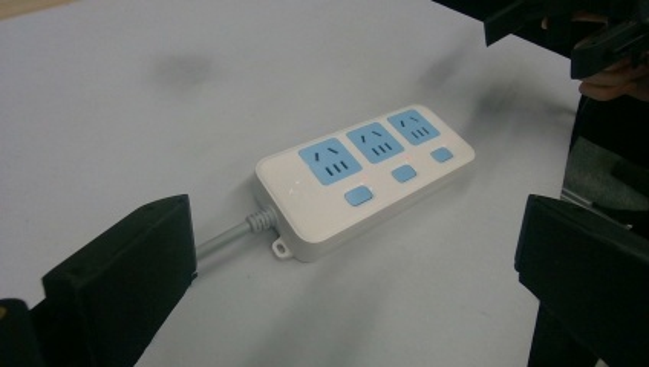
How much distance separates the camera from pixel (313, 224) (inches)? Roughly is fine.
About 8 inches
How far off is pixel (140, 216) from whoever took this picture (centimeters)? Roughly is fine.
About 7 centimeters
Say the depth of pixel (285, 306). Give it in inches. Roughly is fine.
About 8 inches
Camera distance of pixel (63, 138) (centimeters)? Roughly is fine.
About 24 centimeters
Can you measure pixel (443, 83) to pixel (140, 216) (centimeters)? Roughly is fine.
About 36 centimeters
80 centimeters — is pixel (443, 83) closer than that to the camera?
Yes
